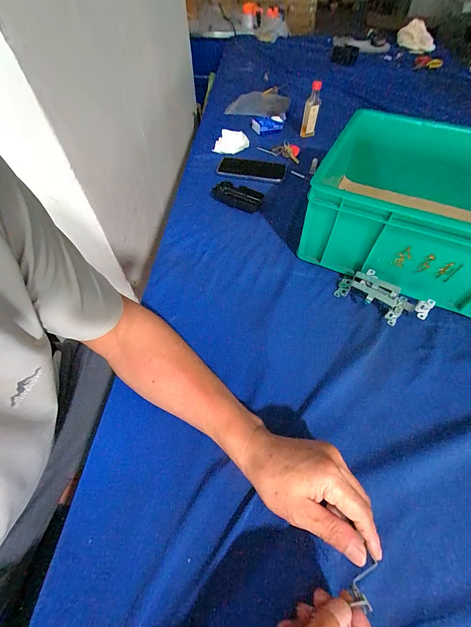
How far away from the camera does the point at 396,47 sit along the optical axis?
3.945 feet

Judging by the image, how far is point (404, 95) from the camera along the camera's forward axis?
117.0 cm

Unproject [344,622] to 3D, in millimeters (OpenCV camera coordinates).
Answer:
(83, 234, 206)

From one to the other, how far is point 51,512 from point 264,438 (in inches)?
13.65

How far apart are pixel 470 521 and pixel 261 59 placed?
1488 mm

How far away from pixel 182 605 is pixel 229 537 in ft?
0.218

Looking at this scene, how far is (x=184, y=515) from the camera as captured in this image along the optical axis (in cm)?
31.1

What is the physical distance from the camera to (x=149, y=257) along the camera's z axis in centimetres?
100.1

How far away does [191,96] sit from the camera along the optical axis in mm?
1276

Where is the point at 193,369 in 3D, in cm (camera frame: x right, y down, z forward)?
(-5.0, 6.7, 32.8)

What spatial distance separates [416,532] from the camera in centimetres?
28.1

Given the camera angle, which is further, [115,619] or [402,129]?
[402,129]

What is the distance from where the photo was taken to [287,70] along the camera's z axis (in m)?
1.043

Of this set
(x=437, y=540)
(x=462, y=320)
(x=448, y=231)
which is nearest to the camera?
(x=437, y=540)

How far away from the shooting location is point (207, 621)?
0.247 metres

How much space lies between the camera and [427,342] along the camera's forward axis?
1.336ft

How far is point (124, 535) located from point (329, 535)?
0.242m

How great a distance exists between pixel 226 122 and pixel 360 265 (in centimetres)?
65.6

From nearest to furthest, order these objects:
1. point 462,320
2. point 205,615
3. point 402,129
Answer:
1. point 205,615
2. point 462,320
3. point 402,129

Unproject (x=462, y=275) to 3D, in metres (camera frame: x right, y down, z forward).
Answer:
(0.323, -0.054, 0.386)

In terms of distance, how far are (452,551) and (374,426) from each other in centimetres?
12.7

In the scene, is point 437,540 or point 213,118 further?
point 213,118

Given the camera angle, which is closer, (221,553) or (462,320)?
(221,553)
